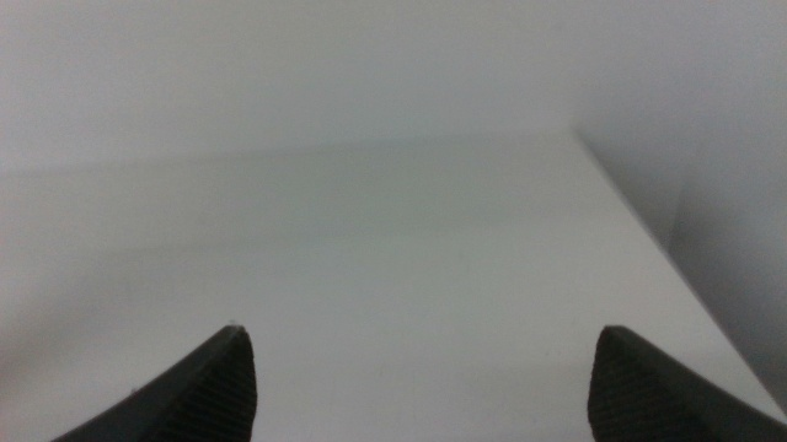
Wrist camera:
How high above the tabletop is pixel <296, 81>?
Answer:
0.074 m
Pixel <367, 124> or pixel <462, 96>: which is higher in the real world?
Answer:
pixel <462, 96>
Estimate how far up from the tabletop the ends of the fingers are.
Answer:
0.172 m
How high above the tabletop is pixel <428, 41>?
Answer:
0.108 m
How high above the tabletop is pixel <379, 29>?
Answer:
0.122 m
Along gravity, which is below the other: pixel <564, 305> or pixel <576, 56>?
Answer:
pixel <564, 305>
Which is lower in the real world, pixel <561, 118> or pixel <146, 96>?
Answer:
pixel <561, 118>
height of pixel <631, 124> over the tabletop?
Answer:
0.000 m
